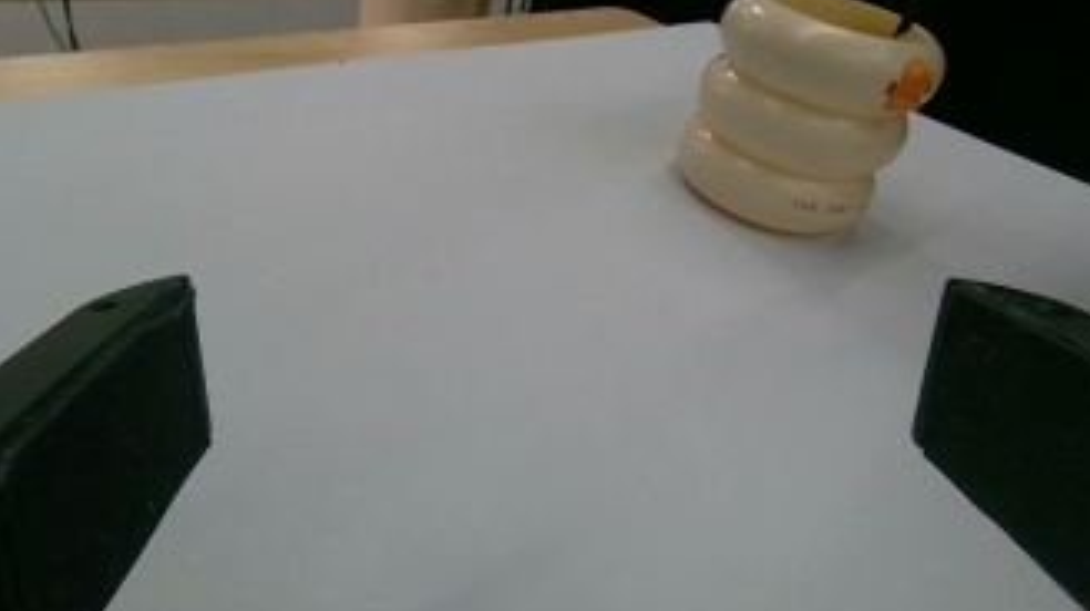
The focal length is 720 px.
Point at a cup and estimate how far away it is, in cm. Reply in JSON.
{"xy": [815, 81], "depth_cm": 31.4}
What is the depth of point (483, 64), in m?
0.48
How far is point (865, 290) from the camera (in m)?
0.34
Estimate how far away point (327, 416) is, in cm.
21.7
